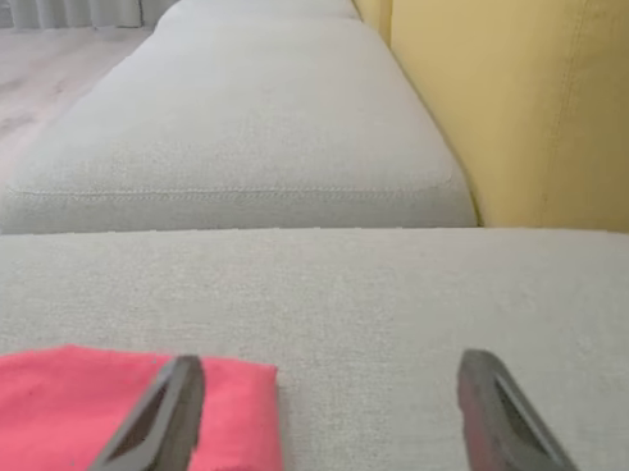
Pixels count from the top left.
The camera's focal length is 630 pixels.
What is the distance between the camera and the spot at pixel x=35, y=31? 3729 millimetres
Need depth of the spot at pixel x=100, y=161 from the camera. 754 millimetres
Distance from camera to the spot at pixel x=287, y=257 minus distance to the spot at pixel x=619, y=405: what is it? 148 millimetres
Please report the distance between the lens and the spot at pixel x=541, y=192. 674 millimetres
